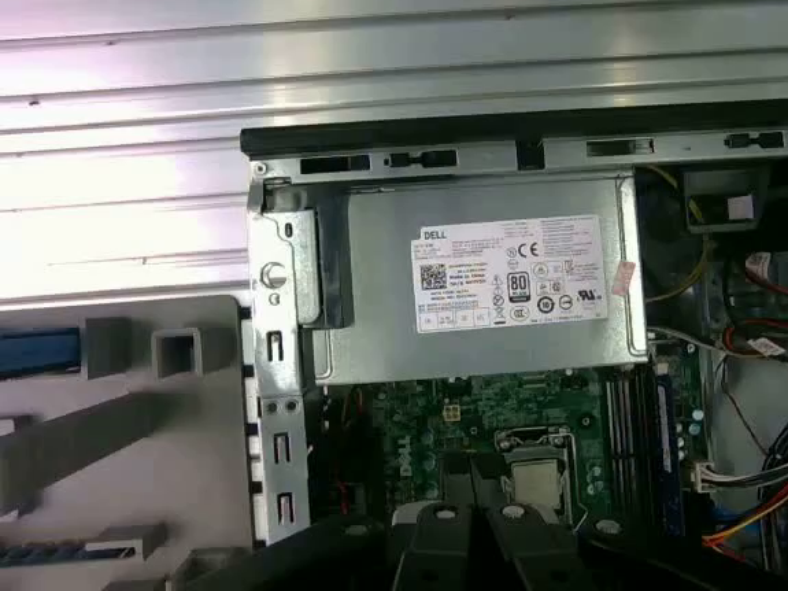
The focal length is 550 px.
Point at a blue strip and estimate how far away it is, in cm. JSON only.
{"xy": [41, 351], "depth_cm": 29.9}
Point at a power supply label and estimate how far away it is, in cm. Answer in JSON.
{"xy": [510, 274], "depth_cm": 22.0}
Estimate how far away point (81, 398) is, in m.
0.361
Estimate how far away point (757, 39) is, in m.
0.386
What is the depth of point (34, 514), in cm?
35.8
